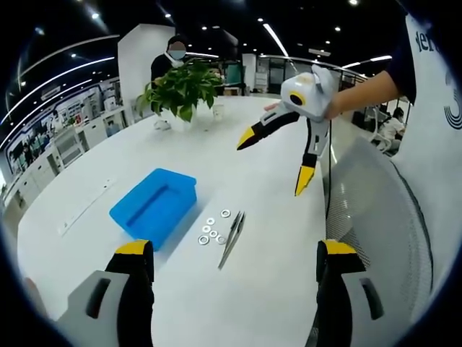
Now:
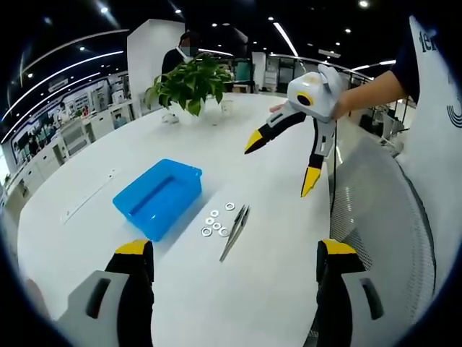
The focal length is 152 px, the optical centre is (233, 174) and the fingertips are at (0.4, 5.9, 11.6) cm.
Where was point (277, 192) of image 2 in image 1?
[272, 195]
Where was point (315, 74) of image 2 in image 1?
[308, 75]
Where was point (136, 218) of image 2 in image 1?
[132, 229]
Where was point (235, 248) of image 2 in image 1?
[232, 255]
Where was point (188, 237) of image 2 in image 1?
[185, 246]
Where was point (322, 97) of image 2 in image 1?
[314, 97]
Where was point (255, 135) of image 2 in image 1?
[248, 133]
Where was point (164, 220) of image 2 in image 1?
[161, 230]
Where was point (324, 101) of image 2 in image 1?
[316, 101]
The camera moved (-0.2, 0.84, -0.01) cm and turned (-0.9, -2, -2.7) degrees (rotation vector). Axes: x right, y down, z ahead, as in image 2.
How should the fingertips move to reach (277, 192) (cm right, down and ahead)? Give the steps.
Match in image 1: (272, 195)
Lens distortion: small
Corrected for the turn = (272, 195) rotated by (0.9, 2, 2.7) degrees = (277, 195)
Shift in y = 195 - 192 = 3 px, too small to triangulate
Estimated depth ~ 32.4 cm
Right of the camera ~ 9.6 cm
Down from the camera ~ 4.1 cm
From the fingertips = (right, down, depth) - fingertips = (9.6, 4.1, 32.4) - (0.4, 5.9, 11.6) = (9.2, -1.8, 20.8) cm
Between the fingers? no
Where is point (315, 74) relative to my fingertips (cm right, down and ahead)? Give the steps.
Match in image 1: (308, 75)
Lens distortion: too large to triangulate
Estimated depth ~ 16.6 cm
Right of the camera ~ 12.2 cm
Down from the camera ~ -14.7 cm
From the fingertips = (right, down, depth) - fingertips = (12.2, -14.7, 16.6) - (0.4, 5.9, 11.6) = (11.8, -20.6, 5.0) cm
Between the fingers? no
